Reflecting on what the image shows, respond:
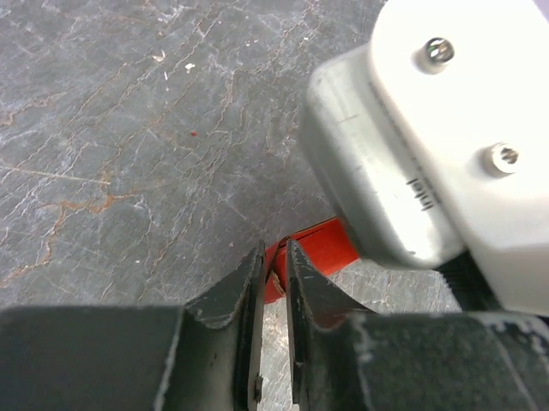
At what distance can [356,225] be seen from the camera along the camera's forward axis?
6.7 cm

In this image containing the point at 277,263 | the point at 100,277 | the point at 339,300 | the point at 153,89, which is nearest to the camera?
the point at 339,300

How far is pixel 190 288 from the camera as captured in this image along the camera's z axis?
0.727 feet

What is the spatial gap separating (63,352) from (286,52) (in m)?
0.34

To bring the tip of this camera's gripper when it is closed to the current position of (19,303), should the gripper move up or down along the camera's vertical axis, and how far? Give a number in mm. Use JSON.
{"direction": "down", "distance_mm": 35}

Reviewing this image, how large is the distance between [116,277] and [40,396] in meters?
0.20

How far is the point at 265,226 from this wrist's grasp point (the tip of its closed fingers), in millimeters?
107

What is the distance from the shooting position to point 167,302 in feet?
0.70

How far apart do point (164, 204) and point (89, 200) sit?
0.153 feet

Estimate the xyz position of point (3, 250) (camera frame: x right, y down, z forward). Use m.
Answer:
(-0.160, 0.026, 0.193)

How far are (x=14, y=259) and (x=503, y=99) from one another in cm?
24.1

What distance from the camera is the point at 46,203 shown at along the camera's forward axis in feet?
0.69

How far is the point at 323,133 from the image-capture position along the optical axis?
0.200 feet

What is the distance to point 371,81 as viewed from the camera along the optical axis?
5.8 cm

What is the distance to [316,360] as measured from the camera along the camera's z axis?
0.174ft

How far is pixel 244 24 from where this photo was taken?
31.9 cm

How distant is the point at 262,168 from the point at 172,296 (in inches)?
4.66

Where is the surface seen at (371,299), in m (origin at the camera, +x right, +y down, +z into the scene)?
(0.073, 0.074, 0.266)

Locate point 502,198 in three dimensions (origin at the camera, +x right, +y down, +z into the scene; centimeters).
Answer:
(3.4, -0.1, 5.0)

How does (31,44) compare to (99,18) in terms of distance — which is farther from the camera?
(99,18)

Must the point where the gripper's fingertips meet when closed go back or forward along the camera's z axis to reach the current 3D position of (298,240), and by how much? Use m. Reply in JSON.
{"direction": "forward", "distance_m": 0.021}

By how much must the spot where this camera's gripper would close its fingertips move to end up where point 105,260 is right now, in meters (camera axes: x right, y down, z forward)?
(-0.107, 0.015, 0.061)

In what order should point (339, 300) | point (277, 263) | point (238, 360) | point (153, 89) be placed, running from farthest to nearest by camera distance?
point (153, 89)
point (277, 263)
point (339, 300)
point (238, 360)

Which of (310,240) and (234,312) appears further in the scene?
(310,240)

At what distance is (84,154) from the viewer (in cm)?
22.7

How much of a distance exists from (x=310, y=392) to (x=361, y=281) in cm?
21.1

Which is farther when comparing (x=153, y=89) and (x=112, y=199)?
(x=153, y=89)
